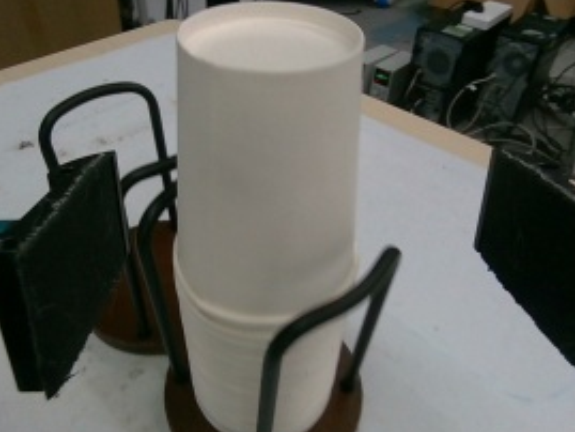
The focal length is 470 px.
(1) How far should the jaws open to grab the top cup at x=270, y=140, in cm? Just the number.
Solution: 5.4
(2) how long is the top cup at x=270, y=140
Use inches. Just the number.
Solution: 4.1
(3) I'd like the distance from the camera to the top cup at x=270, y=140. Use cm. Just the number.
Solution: 12.4
